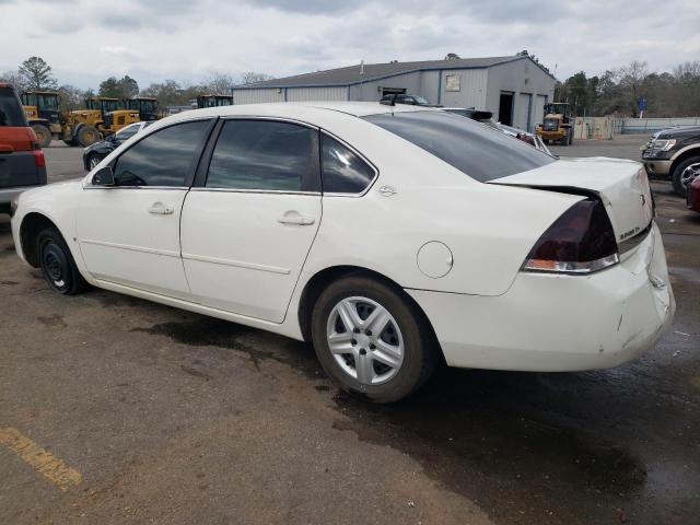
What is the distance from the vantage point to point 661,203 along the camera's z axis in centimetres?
1071

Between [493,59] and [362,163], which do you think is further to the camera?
[493,59]

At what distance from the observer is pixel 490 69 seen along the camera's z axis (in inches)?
1351

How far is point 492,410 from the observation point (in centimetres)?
304

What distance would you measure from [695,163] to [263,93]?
30894 mm

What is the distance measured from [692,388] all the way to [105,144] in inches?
619

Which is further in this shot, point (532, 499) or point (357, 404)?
point (357, 404)

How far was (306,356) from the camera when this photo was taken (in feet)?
12.3

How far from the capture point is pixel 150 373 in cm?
348

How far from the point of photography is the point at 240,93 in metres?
38.4

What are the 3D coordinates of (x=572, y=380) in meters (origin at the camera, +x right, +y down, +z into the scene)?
(1.34, 0.71, 3.39)

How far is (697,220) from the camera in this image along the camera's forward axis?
8859mm

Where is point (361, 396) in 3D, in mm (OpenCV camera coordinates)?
(62, 723, 3051)

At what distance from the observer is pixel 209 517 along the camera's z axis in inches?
88.1

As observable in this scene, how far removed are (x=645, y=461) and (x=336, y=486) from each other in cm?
141

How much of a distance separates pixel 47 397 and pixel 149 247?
114 centimetres

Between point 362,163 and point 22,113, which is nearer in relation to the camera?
point 362,163

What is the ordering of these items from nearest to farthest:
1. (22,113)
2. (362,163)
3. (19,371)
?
(362,163)
(19,371)
(22,113)

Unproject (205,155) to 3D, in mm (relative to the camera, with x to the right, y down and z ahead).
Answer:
(-929, -684, 3623)

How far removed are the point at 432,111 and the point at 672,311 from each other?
6.33 feet

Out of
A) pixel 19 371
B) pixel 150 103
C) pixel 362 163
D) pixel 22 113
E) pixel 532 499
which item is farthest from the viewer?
pixel 150 103

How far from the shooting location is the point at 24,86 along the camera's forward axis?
7362 cm

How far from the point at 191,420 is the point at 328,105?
1978 millimetres
